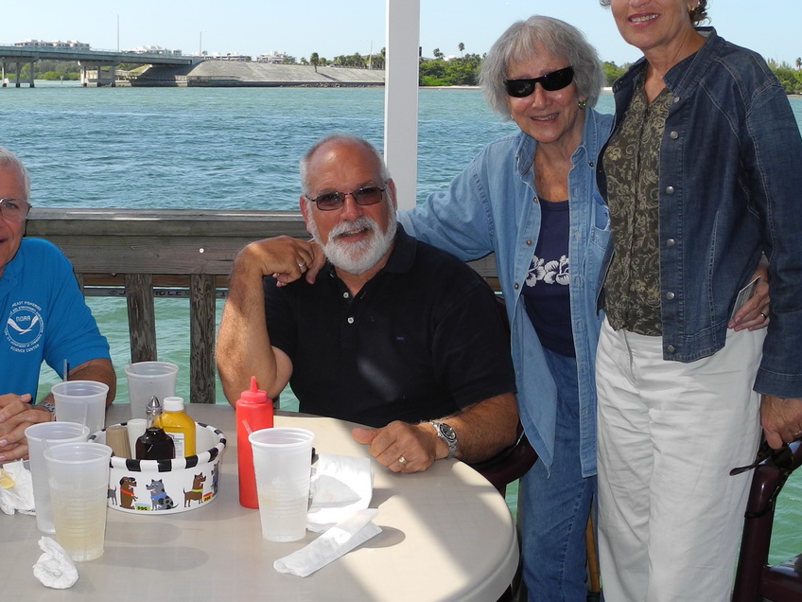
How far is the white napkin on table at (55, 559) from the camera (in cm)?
128.6
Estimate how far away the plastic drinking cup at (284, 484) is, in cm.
142.0
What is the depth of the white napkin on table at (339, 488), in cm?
158.6
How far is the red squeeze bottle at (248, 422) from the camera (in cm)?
159.8
